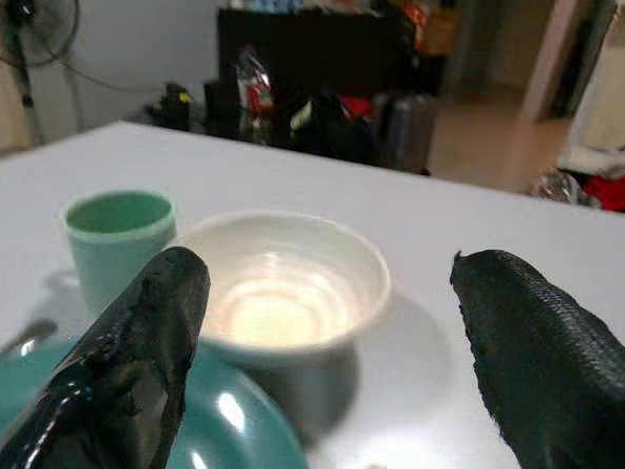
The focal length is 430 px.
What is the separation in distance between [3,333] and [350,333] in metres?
0.24

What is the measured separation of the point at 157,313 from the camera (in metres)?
0.07

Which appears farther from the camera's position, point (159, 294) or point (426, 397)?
point (426, 397)

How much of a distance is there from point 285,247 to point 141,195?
121 millimetres

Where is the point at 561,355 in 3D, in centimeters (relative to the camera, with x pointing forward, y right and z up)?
(6.5, 3.7, -1.8)

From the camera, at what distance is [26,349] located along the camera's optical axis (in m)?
0.28

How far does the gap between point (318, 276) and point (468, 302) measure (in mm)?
221

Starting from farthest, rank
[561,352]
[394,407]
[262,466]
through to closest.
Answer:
1. [394,407]
2. [262,466]
3. [561,352]

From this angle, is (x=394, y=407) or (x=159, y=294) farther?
(x=394, y=407)

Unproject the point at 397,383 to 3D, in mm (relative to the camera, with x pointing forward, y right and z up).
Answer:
(279, 55, -97)

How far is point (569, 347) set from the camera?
64 mm

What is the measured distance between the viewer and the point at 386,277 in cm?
27.4

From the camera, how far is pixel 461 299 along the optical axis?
100 mm

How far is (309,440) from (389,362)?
81 mm

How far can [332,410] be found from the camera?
25.8cm

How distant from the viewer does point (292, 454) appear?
0.20 meters

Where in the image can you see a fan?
(22, 24)

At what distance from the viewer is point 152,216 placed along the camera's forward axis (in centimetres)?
33.4
